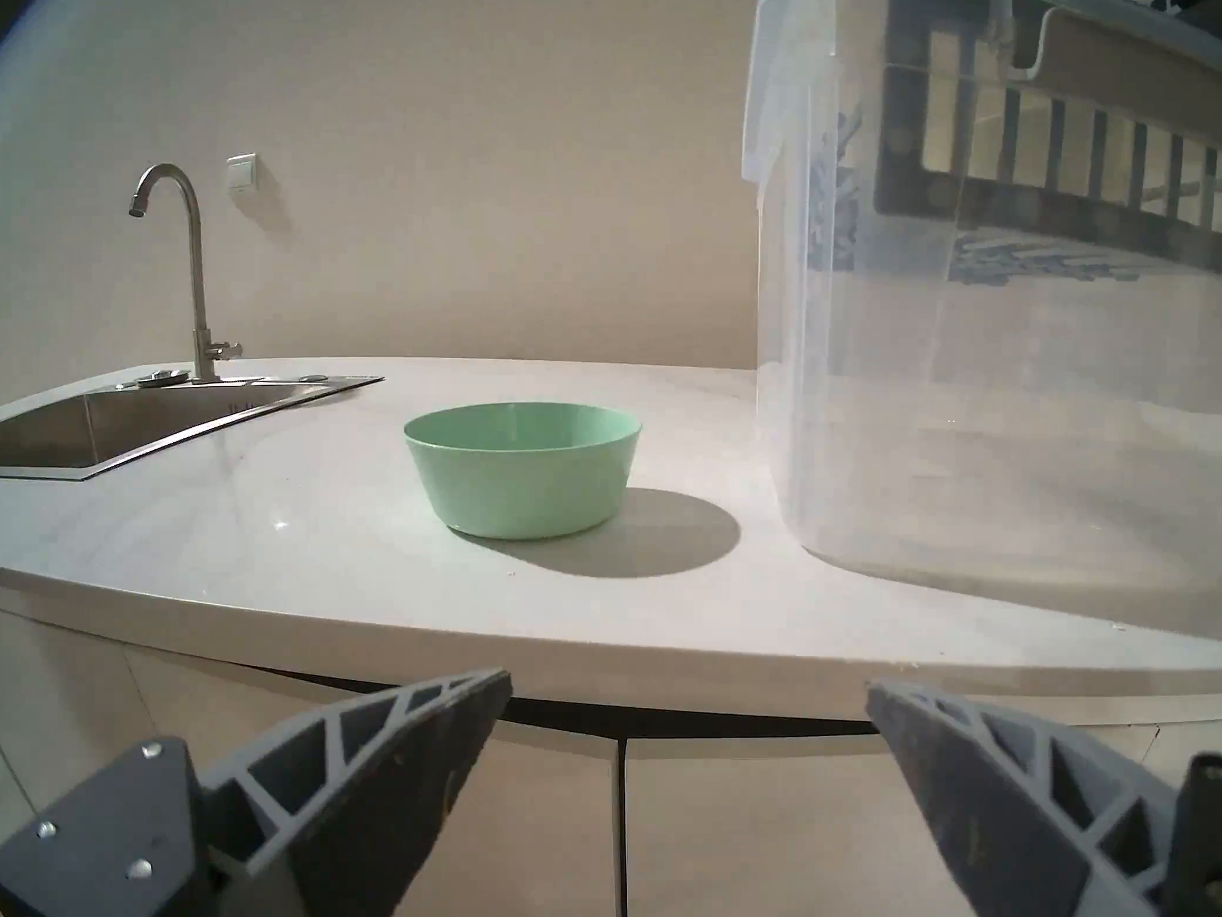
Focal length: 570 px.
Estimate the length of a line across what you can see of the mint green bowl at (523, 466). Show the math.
True size ~ 9.8 cm
Edges: (417, 471), (630, 471)
Apparent size = 630 - 417 = 213 px
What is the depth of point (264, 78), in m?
0.943
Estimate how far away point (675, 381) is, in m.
0.815
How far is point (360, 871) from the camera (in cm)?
6.7
